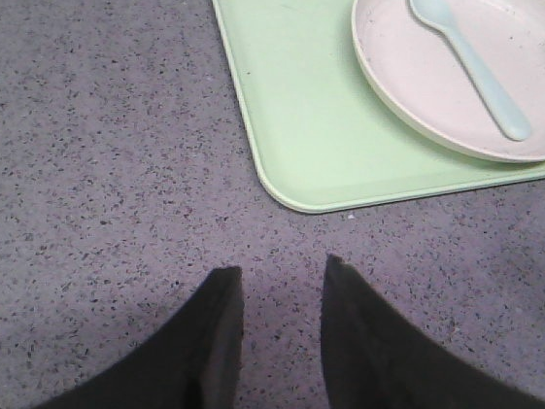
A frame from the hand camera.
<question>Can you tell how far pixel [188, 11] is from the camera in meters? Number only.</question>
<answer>0.352</answer>
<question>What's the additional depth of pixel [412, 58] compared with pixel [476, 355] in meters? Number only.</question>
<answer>0.094</answer>
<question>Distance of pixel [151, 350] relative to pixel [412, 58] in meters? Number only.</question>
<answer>0.336</answer>
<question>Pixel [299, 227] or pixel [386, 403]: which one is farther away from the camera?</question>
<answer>pixel [299, 227]</answer>
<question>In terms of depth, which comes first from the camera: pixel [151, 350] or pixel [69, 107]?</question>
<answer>pixel [151, 350]</answer>
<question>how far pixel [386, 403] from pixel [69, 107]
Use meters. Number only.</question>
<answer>0.282</answer>
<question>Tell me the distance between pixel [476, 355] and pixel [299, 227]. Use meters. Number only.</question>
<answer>0.120</answer>
